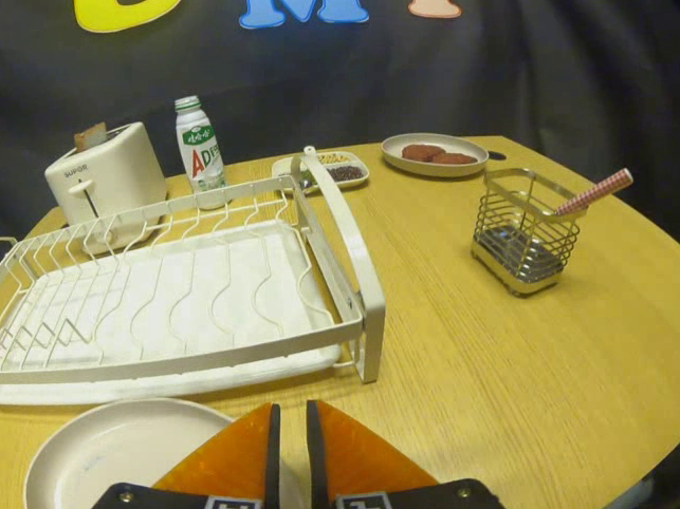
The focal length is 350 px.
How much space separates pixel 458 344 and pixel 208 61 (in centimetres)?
80.5

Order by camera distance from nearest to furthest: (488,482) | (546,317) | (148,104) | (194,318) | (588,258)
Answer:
(488,482)
(546,317)
(194,318)
(588,258)
(148,104)

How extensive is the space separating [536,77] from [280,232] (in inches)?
40.41

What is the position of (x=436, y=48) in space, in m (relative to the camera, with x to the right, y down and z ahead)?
(0.286, -0.648, 0.765)

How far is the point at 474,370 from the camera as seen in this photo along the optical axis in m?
0.21

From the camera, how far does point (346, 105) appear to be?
807mm

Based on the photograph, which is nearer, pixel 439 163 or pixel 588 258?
pixel 588 258

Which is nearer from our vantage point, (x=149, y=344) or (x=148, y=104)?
(x=149, y=344)

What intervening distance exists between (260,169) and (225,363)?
52.6cm

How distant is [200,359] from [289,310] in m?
0.12

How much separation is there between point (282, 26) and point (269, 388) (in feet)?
2.81

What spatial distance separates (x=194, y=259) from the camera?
0.36 meters

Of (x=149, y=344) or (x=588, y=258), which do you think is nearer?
(x=149, y=344)

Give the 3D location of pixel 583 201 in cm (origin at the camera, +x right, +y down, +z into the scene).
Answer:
(20.3, -5.3, 23.2)

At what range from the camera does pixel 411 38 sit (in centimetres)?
74.3

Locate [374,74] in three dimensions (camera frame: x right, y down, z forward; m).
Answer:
(0.106, -0.532, 0.781)

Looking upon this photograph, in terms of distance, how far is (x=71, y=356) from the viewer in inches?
9.29

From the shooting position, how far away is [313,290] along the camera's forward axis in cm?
30.5

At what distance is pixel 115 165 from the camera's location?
0.34 meters

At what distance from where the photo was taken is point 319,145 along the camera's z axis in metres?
0.84

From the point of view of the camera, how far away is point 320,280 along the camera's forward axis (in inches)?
12.57

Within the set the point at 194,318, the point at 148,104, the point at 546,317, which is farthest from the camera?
the point at 148,104

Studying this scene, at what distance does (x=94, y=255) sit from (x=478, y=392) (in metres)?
0.48
